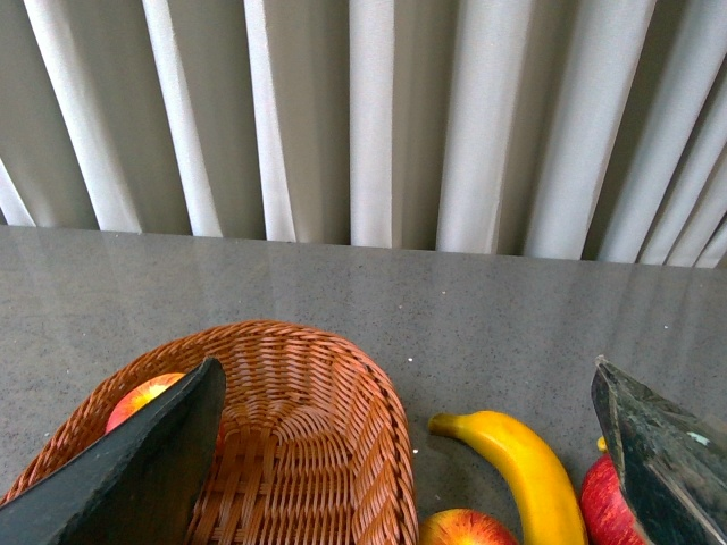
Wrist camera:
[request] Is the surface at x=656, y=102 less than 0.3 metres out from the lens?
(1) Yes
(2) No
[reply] (2) No
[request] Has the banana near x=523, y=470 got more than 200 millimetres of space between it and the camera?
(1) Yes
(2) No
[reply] (1) Yes
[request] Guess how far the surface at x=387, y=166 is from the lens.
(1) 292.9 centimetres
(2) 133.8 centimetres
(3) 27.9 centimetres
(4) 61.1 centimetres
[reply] (4) 61.1 centimetres
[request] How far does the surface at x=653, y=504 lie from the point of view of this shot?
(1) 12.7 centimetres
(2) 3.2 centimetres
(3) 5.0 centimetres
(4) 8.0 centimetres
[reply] (4) 8.0 centimetres
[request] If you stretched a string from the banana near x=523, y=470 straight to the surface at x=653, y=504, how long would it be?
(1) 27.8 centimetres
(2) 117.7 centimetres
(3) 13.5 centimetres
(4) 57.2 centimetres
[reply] (1) 27.8 centimetres
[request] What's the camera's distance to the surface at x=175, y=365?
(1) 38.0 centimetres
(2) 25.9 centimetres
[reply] (1) 38.0 centimetres
